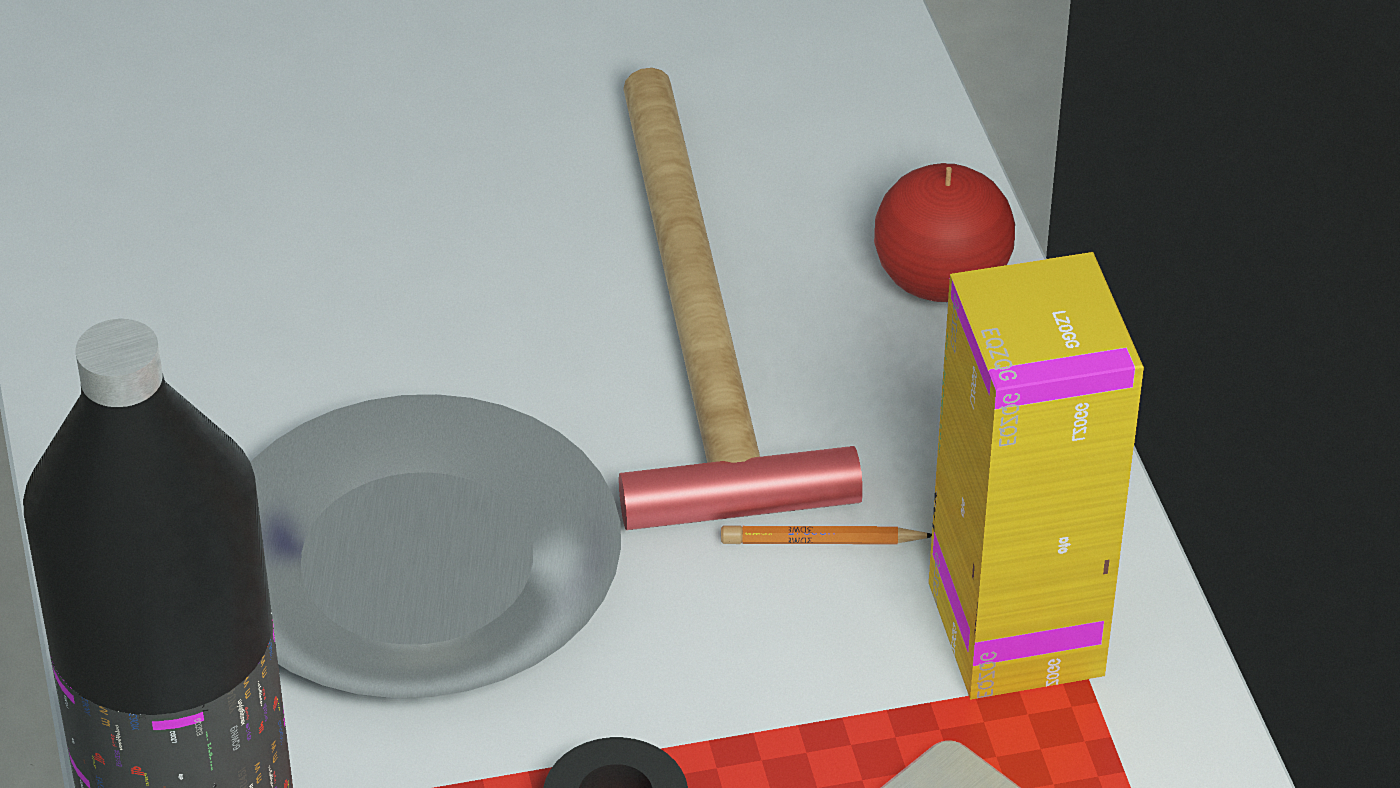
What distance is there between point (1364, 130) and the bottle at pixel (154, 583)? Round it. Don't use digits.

Seventy-nine centimetres

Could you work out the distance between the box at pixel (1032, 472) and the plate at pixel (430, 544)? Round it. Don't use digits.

Thirty-one centimetres

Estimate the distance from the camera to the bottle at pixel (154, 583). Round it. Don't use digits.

One hundred thirty-six centimetres

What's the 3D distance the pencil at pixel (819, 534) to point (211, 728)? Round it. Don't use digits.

Thirty-six centimetres

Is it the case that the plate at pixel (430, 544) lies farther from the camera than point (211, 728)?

Yes

